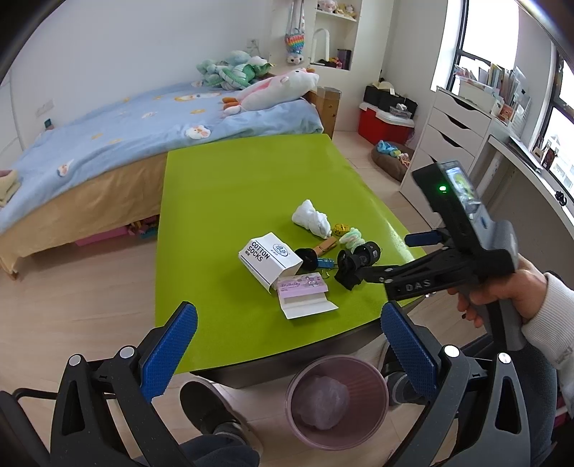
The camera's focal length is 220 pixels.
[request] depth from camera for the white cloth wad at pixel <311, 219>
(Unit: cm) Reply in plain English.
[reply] Maybe 34.6cm.
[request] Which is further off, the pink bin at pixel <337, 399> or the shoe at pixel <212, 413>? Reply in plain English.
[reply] The pink bin is the more distant one.
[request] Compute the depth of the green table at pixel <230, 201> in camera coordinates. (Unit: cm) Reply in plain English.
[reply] The camera is 40.7cm from the green table at pixel <230, 201>.
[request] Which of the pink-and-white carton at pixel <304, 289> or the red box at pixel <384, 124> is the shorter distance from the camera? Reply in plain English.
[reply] It's the pink-and-white carton.
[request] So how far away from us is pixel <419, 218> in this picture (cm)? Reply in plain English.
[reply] It's 104.6cm away.
